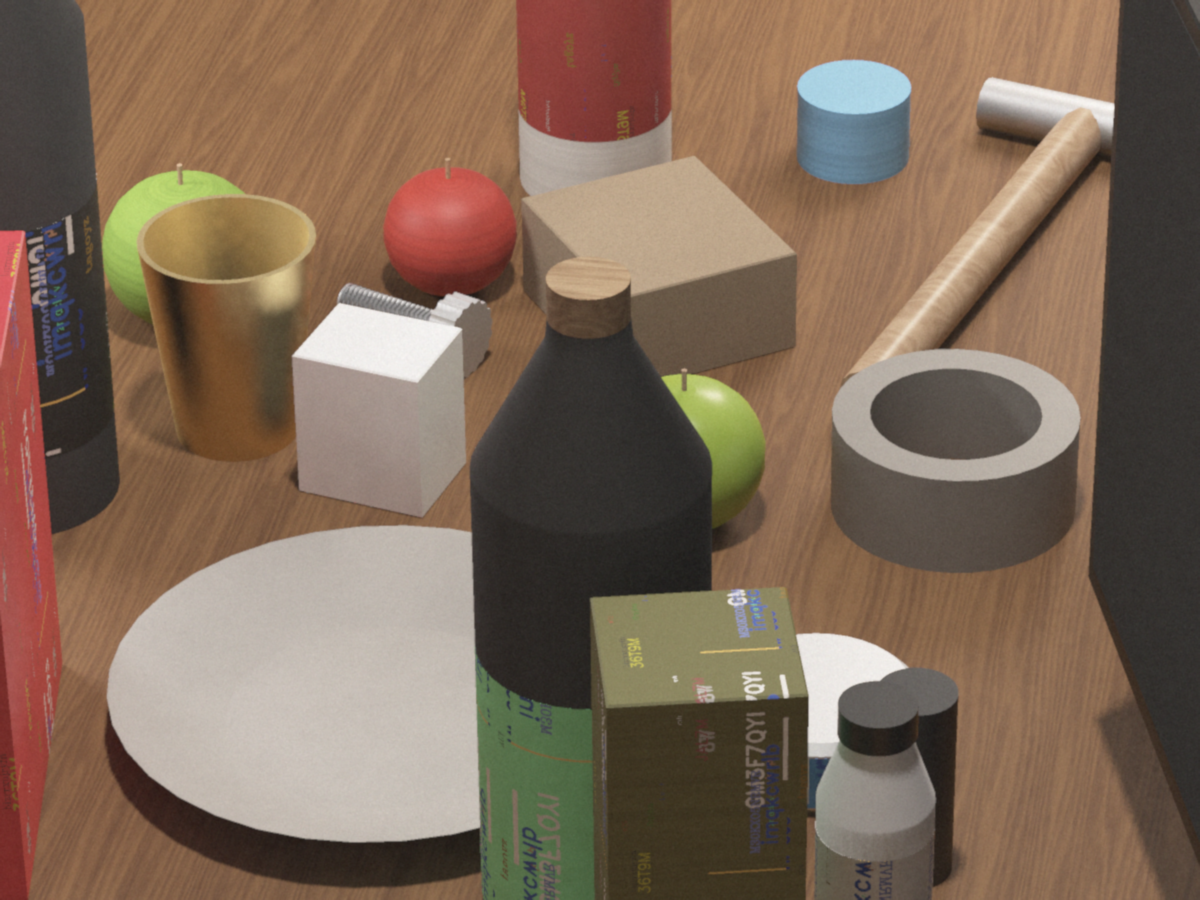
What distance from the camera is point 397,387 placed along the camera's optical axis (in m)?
2.07

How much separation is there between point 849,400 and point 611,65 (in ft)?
0.91

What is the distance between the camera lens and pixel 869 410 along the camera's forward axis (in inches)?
82.08

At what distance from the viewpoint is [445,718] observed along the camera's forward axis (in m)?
1.97

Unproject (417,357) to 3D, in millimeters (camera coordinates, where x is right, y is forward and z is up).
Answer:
(-80, 2080, 41)

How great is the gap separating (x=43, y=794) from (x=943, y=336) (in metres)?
0.51

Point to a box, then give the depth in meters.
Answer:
(379, 409), 2.080 meters

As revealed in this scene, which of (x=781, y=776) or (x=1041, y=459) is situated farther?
(x=1041, y=459)

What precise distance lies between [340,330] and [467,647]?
0.17 metres

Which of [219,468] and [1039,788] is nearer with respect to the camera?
[1039,788]

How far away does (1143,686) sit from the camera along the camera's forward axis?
1832 mm

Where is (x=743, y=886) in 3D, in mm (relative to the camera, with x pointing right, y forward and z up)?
(50, 1634, -151)

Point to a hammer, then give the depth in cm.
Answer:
(1007, 214), 227.7 cm

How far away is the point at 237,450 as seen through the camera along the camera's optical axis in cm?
214.0

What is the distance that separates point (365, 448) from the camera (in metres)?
2.09

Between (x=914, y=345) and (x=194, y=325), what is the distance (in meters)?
0.34

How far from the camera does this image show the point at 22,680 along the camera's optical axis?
1.86 metres

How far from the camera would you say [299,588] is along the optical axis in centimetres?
203.3

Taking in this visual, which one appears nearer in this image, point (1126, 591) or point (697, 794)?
point (697, 794)
